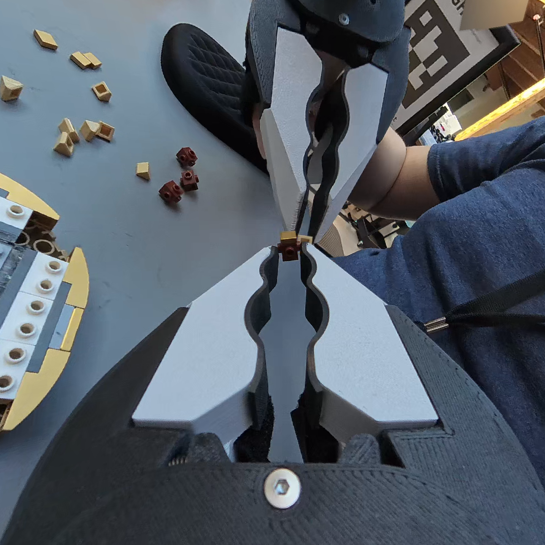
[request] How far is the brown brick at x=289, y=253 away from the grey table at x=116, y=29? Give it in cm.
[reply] Approximately 22.3 cm
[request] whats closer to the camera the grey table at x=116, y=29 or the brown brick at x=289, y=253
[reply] The brown brick
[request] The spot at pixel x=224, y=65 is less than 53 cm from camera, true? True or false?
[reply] True
